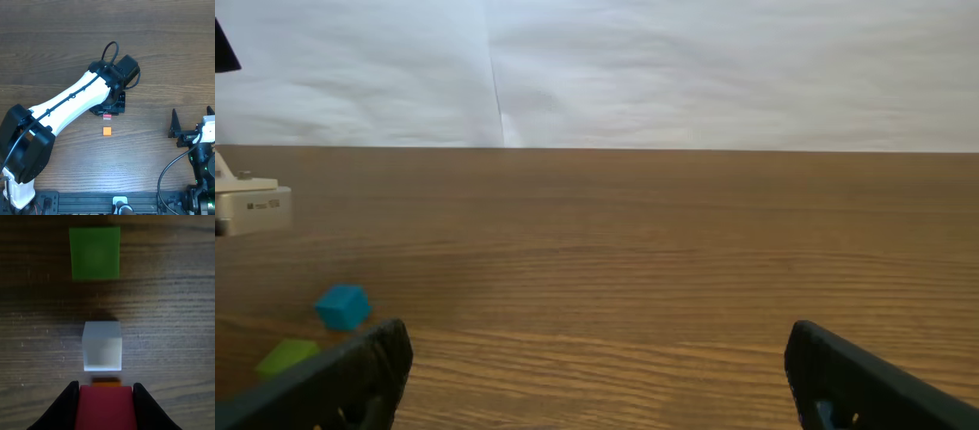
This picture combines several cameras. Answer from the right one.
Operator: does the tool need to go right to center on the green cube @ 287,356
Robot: Nope
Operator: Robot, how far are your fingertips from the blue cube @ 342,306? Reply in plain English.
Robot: The gap between the jaw tips and the blue cube @ 342,306 is about 306 millimeters.
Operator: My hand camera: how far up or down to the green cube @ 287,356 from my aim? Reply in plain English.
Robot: In the wrist camera image, the vertical offset of the green cube @ 287,356 from the gripper's pointing line is 143 millimeters down.
